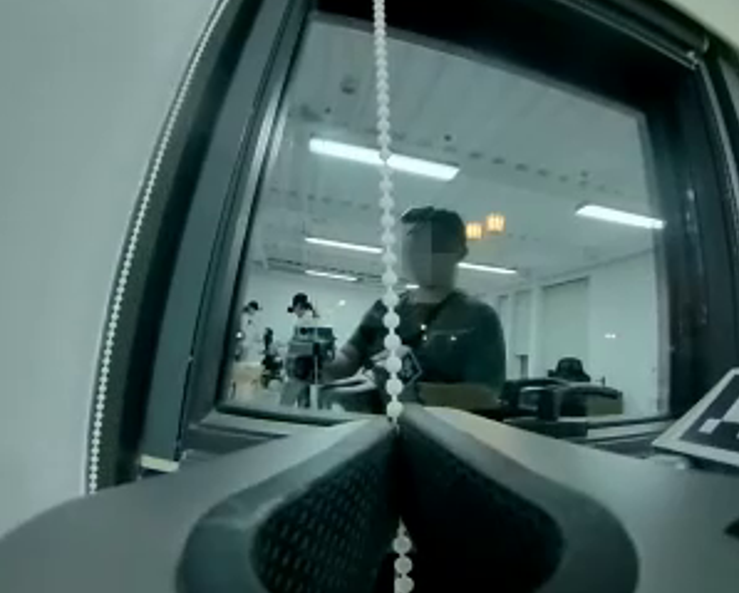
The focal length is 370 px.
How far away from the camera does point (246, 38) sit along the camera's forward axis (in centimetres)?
34.3

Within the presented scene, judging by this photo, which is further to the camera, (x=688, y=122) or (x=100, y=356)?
(x=688, y=122)

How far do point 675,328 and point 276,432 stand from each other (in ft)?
2.287

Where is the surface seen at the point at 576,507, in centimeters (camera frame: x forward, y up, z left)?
(5.9, -3.9, -3.6)

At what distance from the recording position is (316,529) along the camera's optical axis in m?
0.076

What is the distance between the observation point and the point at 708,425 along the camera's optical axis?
13.7cm

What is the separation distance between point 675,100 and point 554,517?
0.897 metres

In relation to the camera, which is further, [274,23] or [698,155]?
[698,155]

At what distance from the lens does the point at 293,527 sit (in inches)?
2.73

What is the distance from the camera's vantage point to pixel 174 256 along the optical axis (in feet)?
1.024

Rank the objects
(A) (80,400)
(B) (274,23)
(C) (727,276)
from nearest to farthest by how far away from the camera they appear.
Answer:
(A) (80,400) < (B) (274,23) < (C) (727,276)

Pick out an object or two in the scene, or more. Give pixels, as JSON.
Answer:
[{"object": "white bead chain", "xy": [378, 53]}, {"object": "dark-framed window", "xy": [484, 224]}]

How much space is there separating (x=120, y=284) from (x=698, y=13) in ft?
3.368

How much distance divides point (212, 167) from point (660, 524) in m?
0.376

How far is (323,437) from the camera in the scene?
3.81 inches

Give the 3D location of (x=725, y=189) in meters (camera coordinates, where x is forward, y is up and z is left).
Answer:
(0.487, 0.167, -0.633)

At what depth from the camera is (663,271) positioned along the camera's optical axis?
61.4 cm

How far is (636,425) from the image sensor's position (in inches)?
19.26
